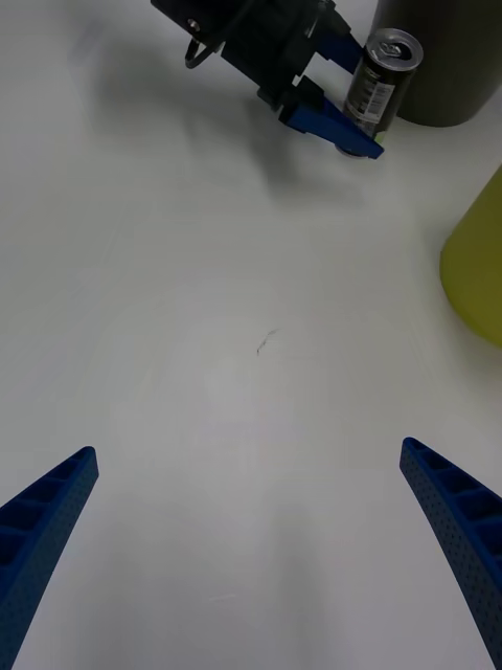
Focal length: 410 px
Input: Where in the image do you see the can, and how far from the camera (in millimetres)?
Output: (383, 73), 342mm
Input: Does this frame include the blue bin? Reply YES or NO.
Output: NO.
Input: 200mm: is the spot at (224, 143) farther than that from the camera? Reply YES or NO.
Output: YES.
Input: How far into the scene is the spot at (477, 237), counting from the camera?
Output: About 326mm from the camera.
